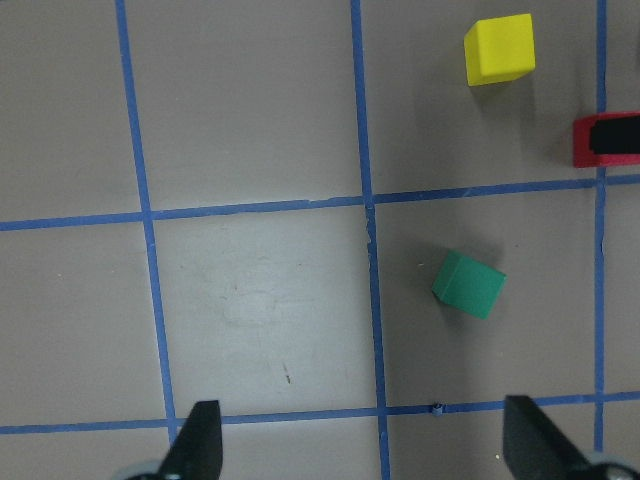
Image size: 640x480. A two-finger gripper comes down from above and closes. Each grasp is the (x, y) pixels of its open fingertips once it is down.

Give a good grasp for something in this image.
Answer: [[442, 316], [488, 245]]

